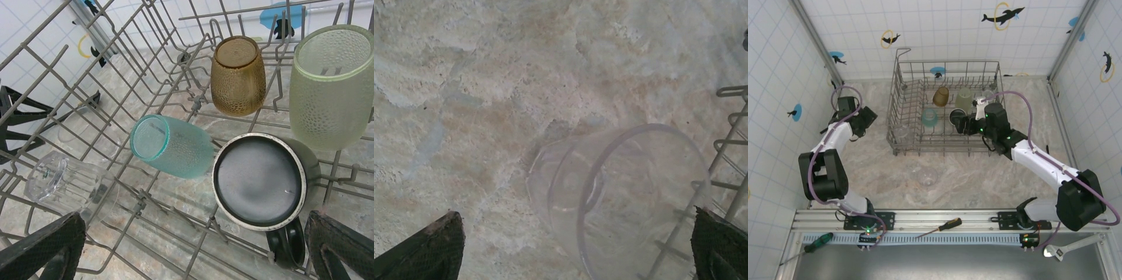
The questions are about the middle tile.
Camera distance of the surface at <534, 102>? 7.8 inches
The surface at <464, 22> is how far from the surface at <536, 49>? 1.9 inches
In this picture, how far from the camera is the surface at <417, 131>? 6.5 inches
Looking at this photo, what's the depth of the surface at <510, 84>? 7.4 inches
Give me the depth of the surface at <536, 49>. 7.7 inches
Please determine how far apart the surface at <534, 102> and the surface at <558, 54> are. 1.5 inches
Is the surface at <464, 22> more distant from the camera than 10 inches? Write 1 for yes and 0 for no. 0
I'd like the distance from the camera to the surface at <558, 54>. 8.0 inches
